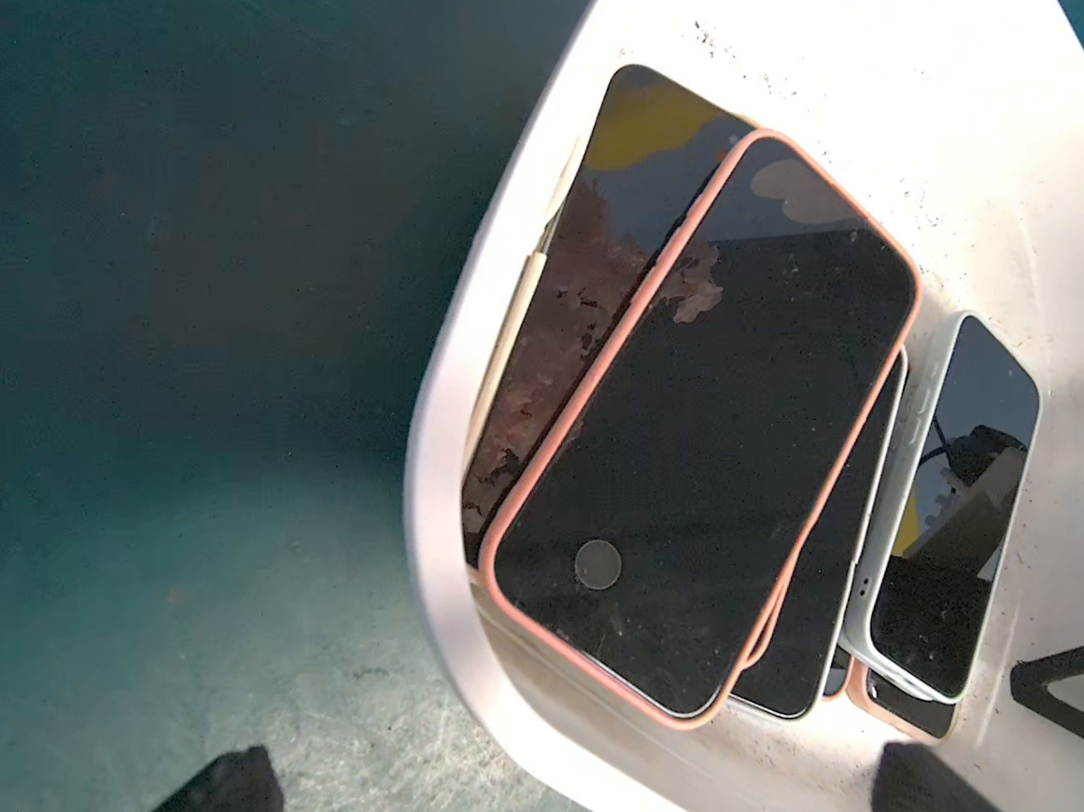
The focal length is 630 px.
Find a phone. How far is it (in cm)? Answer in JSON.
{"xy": [660, 508], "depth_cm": 17.0}
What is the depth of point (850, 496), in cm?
22.8
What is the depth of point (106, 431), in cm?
14.9
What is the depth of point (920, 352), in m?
0.270
